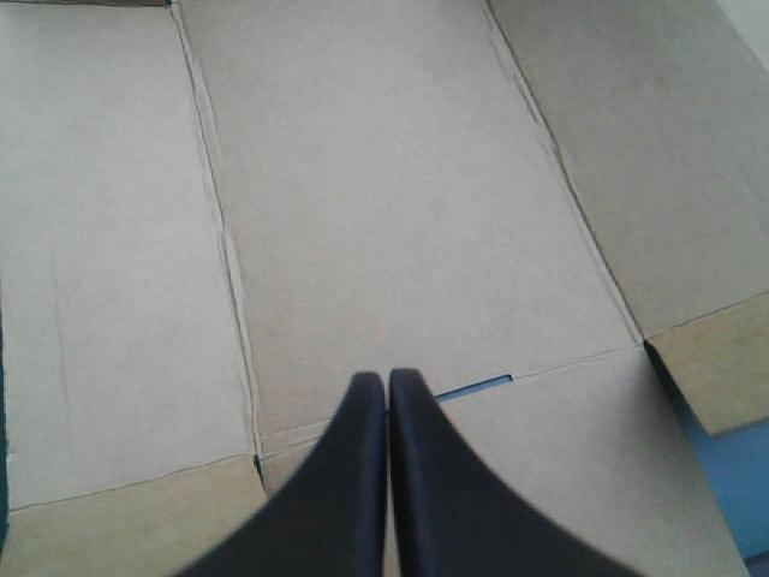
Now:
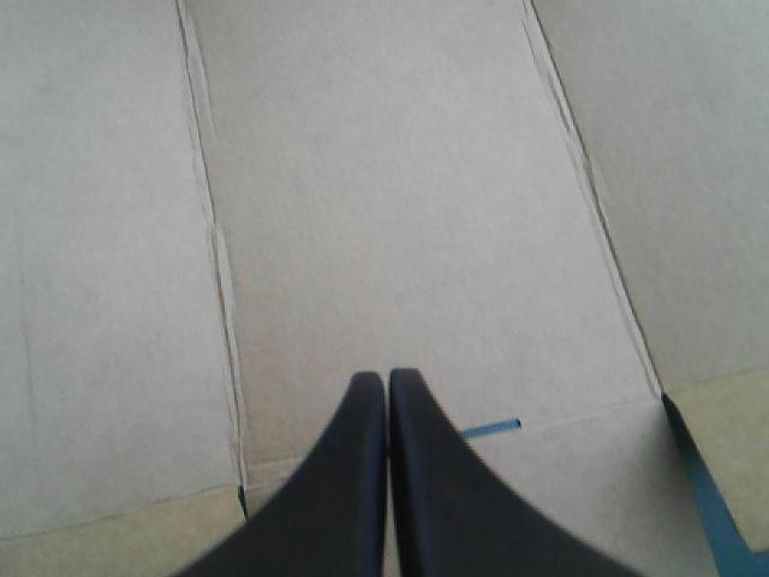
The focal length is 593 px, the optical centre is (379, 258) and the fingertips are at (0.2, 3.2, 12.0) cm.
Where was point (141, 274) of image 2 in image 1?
[159, 274]
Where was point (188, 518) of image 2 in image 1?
[207, 480]
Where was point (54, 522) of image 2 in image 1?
[85, 488]
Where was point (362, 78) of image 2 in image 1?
[349, 97]
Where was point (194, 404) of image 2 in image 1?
[210, 384]
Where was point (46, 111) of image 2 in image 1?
[74, 145]
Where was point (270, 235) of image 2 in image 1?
[274, 234]
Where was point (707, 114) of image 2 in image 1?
[658, 92]
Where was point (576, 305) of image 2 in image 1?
[556, 270]
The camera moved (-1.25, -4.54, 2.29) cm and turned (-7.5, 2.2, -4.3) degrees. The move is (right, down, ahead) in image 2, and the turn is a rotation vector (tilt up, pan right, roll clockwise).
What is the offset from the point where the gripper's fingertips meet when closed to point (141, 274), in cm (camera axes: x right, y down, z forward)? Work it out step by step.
In image 1: (159, 274)
Lens distortion: small
With the camera's turn undone = (159, 274) rotated by (7.5, -2.2, 4.3) degrees = (133, 178)
Disparity in y = 178 − 274 = -96 px
Pixels from centre = 178 − 258 = -80 px
Depth = (focal length × move down − pixels from centre × move ahead) / disparity = (593 × (-4.54) − (-80) × 2.29) / (-96) = (-2692.22 − (-183.2)) / (-96) = -2509.02 / (-96) = 26.1 cm
Right of the camera = (x − centre x) × depth / focal length = (141 − 379) × 26.1 / 593 = -10.5 cm
Down from the camera = (y − centre y) × depth / focal length = (274 − 258) × 26.1 / 593 = 0.7 cm
From the fingertips = (right, down, depth) − fingertips = (-10.5, 0.7, 26.1) − (0.2, 3.2, 12.0) = (-10.7, -2.5, 14.1) cm
Between the fingers? no
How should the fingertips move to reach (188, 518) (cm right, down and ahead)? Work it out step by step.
In image 1: (207, 480)
Lens distortion: small
With the camera's turn undone = (207, 480) rotated by (7.5, -2.2, 4.3) degrees = (176, 384)
Disparity in y = 384 − 518 = -134 px
Pixels from centre = 384 − 258 = 126 px
Depth = (focal length × move down − pixels from centre × move ahead) / disparity = (593 × (-4.54) − 126 × 2.29) / (-134) = (-2692.22 − 288.54) / (-134) = -2980.76 / (-134) = 22.2 cm
Right of the camera = (x − centre x) × depth / focal length = (188 − 379) × 22.2 / 593 = -7.2 cm
Down from the camera = (y − centre y) × depth / focal length = (518 − 258) × 22.2 / 593 = 9.7 cm
From the fingertips = (right, down, depth) − fingertips = (-7.2, 9.7, 22.2) − (0.2, 3.2, 12.0) = (-7.4, 6.5, 10.2) cm
Between the fingers? no
